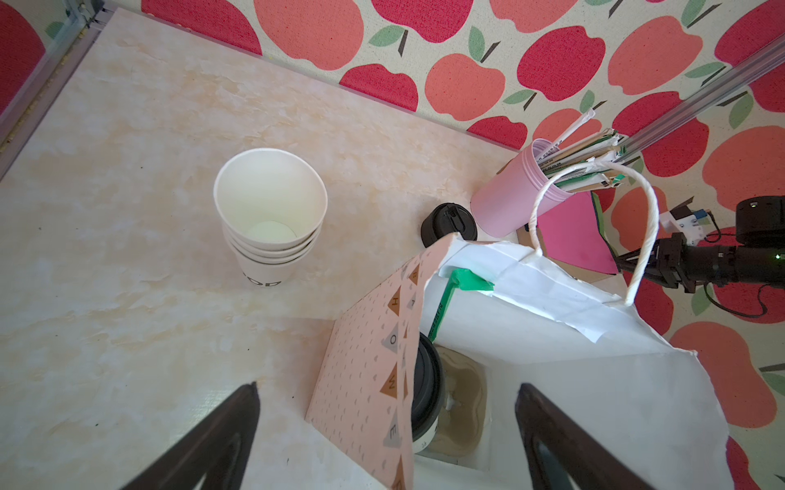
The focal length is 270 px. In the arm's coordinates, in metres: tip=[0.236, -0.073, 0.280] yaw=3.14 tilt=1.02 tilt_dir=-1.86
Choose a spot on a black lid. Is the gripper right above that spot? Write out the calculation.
Black lid: pixel (429, 375)
Going straight down, the gripper lands at: (291, 395)
Offset right in the picture ≈ 0.079 m
Offset up in the picture ≈ 0.012 m
Picture right, in the arm's axes = (cos(yaw), sin(yaw)) = (cos(3.14), sin(3.14)) = (-1.000, 0.002)
Picture up, in the arm's axes = (-sin(yaw), cos(yaw)) = (-0.002, -1.000)
Move = offset right * picture right + offset up * picture up = 0.079 * (-1.000, 0.002) + 0.012 * (-0.002, -1.000) = (-0.079, -0.012) m
New position = tip + move = (0.236, -0.073) + (-0.079, -0.012) = (0.157, -0.085) m
Distance to move = sqrt((-0.079)^2 + (-0.012)^2) = 0.080 m
Lined up (within 0.02 m)? 0.080 >= 0.02, so no
